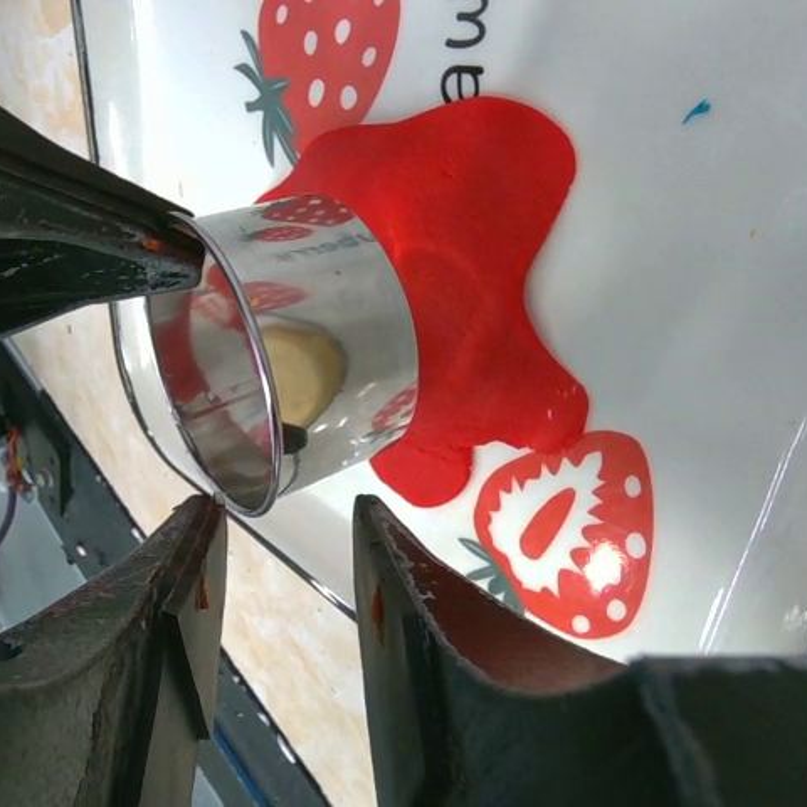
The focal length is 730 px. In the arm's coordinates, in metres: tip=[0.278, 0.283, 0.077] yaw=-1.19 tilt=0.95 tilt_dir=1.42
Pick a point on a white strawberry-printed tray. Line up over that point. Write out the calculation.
White strawberry-printed tray: pixel (767, 261)
Spot straight below the gripper: (323, 491)
Offset right in the image ≈ 0.057 m
Offset up in the image ≈ 0.054 m
Image right, in the arm's axes = (cos(yaw), sin(yaw)) = (cos(-1.19), sin(-1.19)) = (0.372, -0.928)
Image up, in the arm's axes = (-sin(yaw), cos(yaw)) = (0.928, 0.372)
Move = offset right × image right + offset up × image up = 0.057 × (0.372, -0.928) + 0.054 × (0.928, 0.372) = (0.071, -0.033) m
Target = tip + move = (0.278, 0.283) + (0.071, -0.033) = (0.349, 0.250) m
Distance to move = √(0.071² + (-0.033)²) = 0.078 m
Lined up to begin with (within 0.02 m)? 0.078 ≥ 0.02, so no
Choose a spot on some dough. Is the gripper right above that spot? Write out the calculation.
Dough: pixel (301, 348)
Spot straight below the gripper: (323, 491)
Offset right in the image ≈ -0.002 m
Offset up in the image ≈ 0.033 m
Image right, in the arm's axes = (cos(yaw), sin(yaw)) = (cos(-1.19), sin(-1.19)) = (0.372, -0.928)
Image up, in the arm's axes = (-sin(yaw), cos(yaw)) = (0.928, 0.372)
Move = offset right × image right + offset up × image up = -0.002 × (0.372, -0.928) + 0.033 × (0.928, 0.372) = (0.030, 0.014) m
Target = tip + move = (0.278, 0.283) + (0.030, 0.014) = (0.308, 0.297) m
Distance to move = √(0.030² + 0.014²) = 0.033 m
Lined up (within 0.02 m)? 0.033 ≥ 0.02, so no
